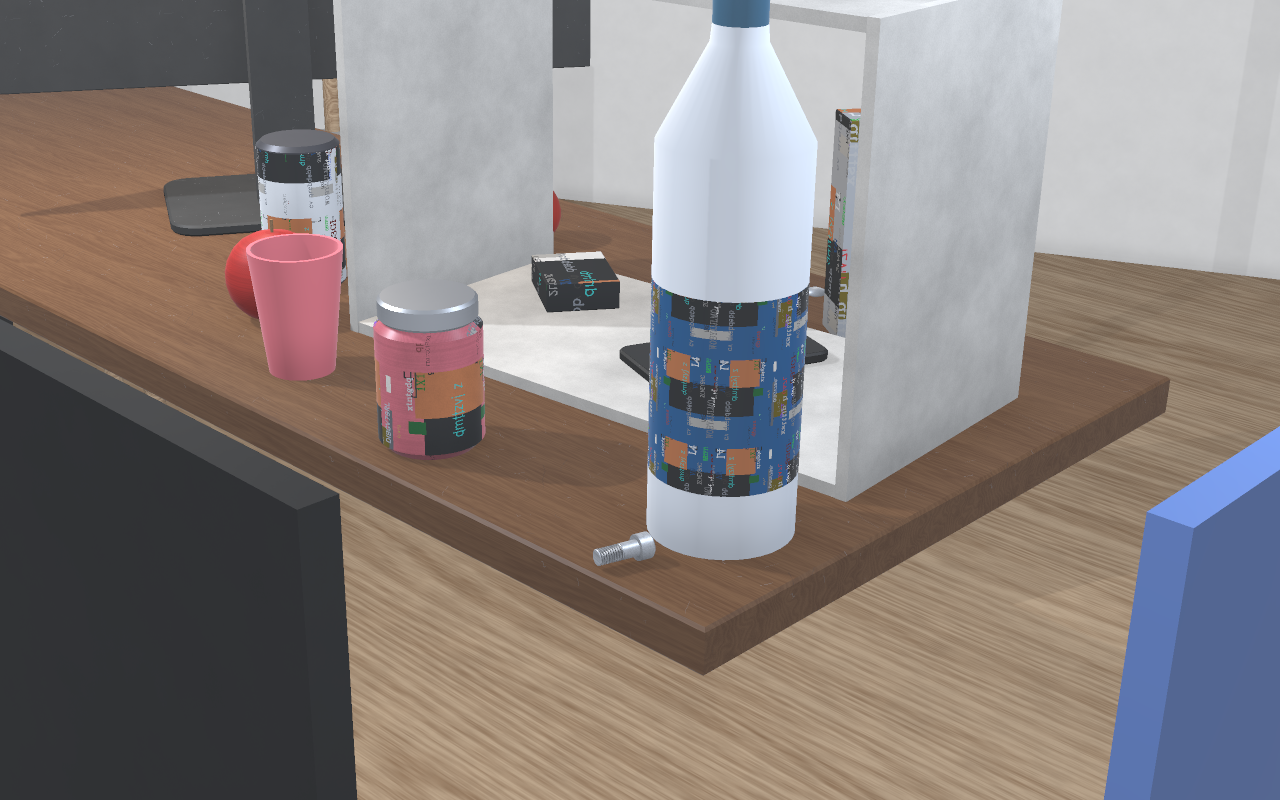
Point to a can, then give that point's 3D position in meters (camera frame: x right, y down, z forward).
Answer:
(301, 184), at (-0.267, -0.170, 1.321)

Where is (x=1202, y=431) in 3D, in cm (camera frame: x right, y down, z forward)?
(93.3, 5.2, 277.2)

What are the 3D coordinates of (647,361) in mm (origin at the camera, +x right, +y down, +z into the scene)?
(5, -27, 1188)

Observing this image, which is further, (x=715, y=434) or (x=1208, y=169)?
(x=1208, y=169)

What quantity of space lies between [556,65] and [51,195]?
50.3cm

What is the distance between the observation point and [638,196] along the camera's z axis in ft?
12.886

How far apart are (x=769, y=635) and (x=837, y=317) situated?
404mm

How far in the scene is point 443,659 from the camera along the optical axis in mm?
2077

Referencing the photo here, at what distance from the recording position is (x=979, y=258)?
1078 millimetres

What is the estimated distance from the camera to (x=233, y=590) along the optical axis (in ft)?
2.272

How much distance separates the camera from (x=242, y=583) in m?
0.686

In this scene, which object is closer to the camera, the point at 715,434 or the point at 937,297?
the point at 715,434

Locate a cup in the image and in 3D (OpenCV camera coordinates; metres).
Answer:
(298, 302), at (-0.237, -0.068, 1.159)

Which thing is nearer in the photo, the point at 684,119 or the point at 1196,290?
the point at 684,119

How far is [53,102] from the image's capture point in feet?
6.476

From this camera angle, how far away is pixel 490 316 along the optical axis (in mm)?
1293

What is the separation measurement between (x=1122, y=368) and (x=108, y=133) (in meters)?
1.151

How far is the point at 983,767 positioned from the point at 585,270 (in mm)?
875

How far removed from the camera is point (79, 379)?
75.7 centimetres
